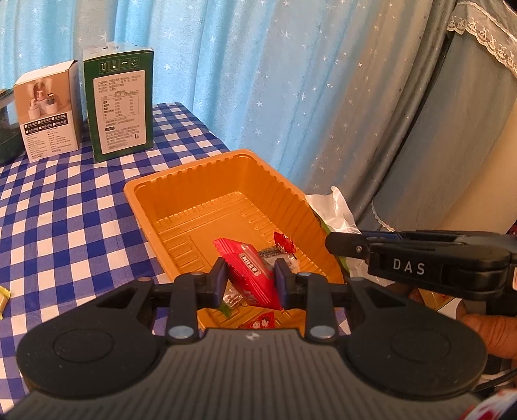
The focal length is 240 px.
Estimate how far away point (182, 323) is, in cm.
6.4
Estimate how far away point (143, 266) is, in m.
0.271
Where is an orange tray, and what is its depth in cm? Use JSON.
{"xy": [232, 196], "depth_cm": 39.4}
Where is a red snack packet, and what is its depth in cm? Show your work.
Location: (250, 276)
Edge pixels: (233, 285), (263, 263)
Span in pixels = √((263 − 233)² + (285 − 263)²) = 37 px
True span ≈ 2.2 cm
Distance from the camera = focal length × true span / span in pixels = 240 × 2.2 / 37 = 14.3 cm
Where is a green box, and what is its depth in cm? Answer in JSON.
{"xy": [117, 72], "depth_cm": 30.6}
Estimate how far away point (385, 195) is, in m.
1.063
